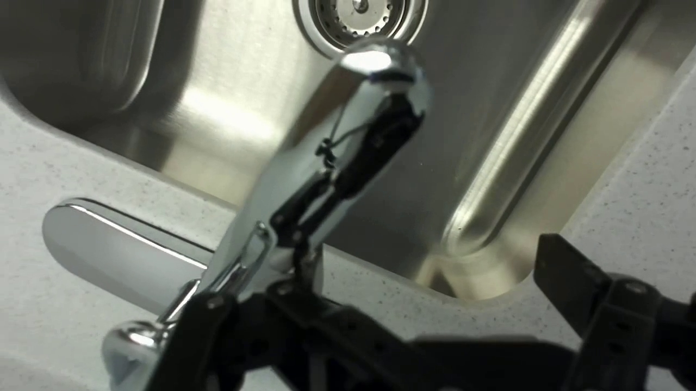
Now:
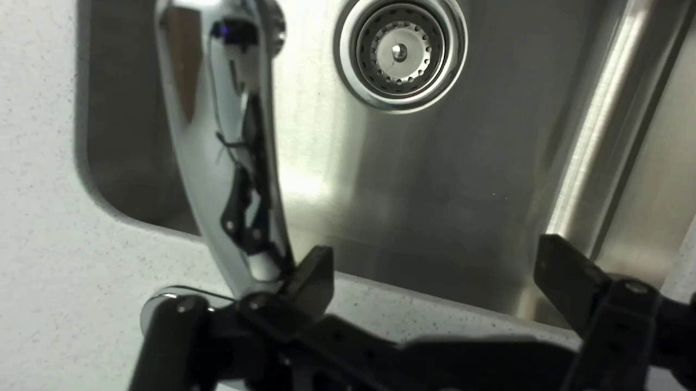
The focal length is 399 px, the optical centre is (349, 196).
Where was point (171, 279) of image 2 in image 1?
[79, 191]
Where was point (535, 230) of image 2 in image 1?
[451, 205]
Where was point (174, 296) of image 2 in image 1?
[80, 208]
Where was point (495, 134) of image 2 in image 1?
[433, 107]
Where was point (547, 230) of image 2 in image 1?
[460, 206]
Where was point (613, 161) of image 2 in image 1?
[529, 153]
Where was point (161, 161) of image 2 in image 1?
[88, 64]
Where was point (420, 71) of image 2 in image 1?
[377, 28]
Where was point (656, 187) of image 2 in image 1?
[555, 184]
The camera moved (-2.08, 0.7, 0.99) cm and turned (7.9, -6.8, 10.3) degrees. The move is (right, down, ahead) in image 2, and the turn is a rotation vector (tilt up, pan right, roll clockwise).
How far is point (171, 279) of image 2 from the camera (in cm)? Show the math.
Same point in image 1: (79, 191)
Lens distortion: small
Corrected for the turn = (79, 191) rotated by (-7.9, 6.8, -10.3) degrees = (148, 286)
Shift in x = 148 - 171 = -23 px
Pixels from centre = 148 - 349 = -201 px
Depth = (focal length * move right - pixels from centre * move ahead) / shift = (399 * (-2.08) - (-201) * 0.99) / (-23) = (-829.92 - (-198.99)) / (-23) = -630.93 / (-23) = 27.4 cm
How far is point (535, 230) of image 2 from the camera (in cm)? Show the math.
Same point in image 1: (451, 205)
Lens distortion: small
Corrected for the turn = (451, 205) rotated by (-7.9, 6.8, -10.3) degrees = (509, 238)
Shift in x = 509 - 535 = -26 px
Pixels from centre = 509 - 349 = 160 px
Depth = (focal length * move right - pixels from centre * move ahead) / shift = (399 * (-2.08) - 160 * 0.99) / (-26) = (-829.92 - 158.4) / (-26) = -988.32 / (-26) = 38.0 cm
